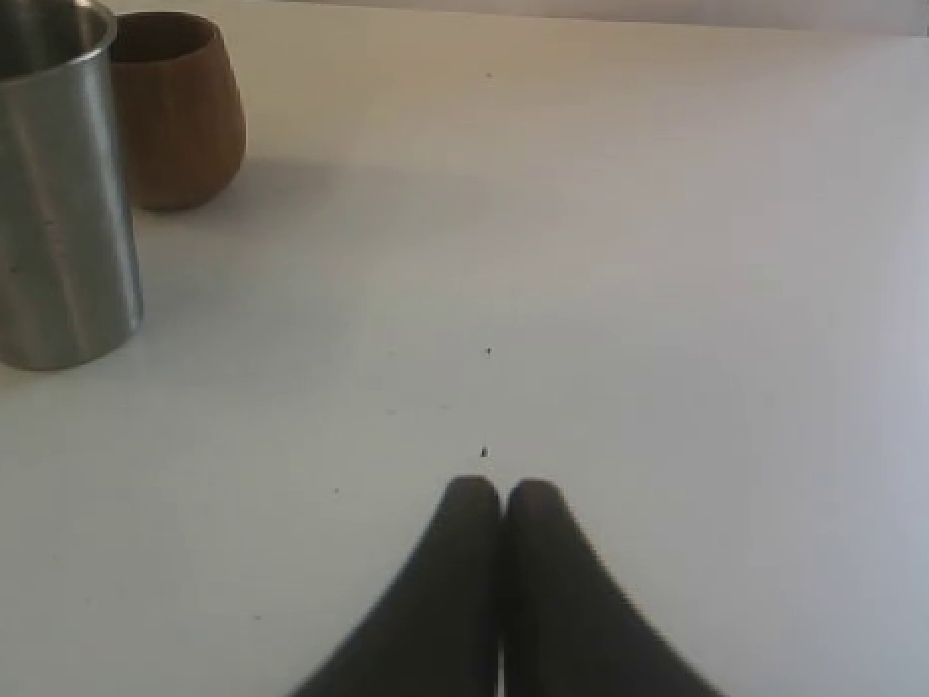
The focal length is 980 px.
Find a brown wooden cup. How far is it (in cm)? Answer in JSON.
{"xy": [179, 108], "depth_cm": 42.4}
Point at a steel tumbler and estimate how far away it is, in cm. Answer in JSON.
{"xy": [12, 181], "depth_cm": 31.3}
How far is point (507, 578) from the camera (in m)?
0.093
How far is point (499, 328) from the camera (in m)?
0.393
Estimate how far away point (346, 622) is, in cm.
27.9
